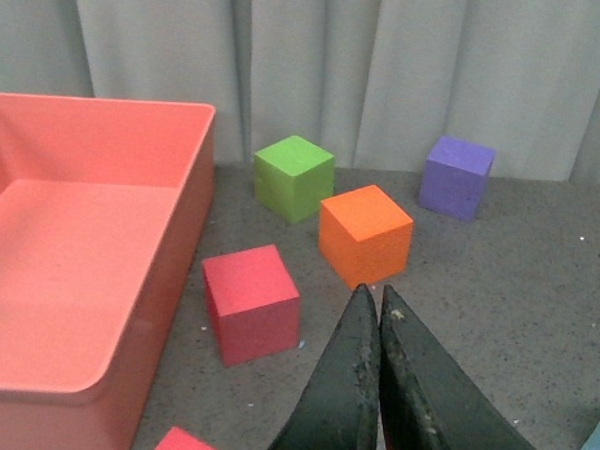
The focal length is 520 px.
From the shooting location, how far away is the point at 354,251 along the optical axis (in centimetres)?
43.6

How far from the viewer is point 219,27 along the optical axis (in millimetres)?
544

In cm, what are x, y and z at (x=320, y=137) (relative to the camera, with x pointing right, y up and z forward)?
(2.5, 10.7, 62.9)

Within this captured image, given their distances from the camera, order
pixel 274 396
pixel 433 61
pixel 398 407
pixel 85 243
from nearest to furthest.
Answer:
pixel 398 407 → pixel 274 396 → pixel 85 243 → pixel 433 61

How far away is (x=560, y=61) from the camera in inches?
20.72

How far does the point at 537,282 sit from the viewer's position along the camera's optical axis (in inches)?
18.95

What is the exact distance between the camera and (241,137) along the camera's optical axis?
0.63m

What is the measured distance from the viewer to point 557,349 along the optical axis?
0.42m

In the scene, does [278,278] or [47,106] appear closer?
[278,278]

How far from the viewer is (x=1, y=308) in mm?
439

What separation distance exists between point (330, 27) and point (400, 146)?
0.16 metres

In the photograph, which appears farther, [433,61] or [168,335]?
[433,61]

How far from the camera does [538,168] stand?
61.2 cm

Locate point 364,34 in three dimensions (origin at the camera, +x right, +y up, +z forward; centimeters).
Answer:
(7.0, 20.9, 55.6)

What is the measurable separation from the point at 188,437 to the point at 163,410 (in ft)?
0.29

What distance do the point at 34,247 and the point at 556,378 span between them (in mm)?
477

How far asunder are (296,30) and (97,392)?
400 millimetres

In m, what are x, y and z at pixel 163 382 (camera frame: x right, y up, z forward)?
(-0.100, -0.115, 0.385)

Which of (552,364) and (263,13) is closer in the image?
(552,364)

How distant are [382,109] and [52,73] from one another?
14.98 inches

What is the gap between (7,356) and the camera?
40.2 cm

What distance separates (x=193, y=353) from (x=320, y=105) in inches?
12.87

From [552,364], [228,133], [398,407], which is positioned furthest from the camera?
[228,133]
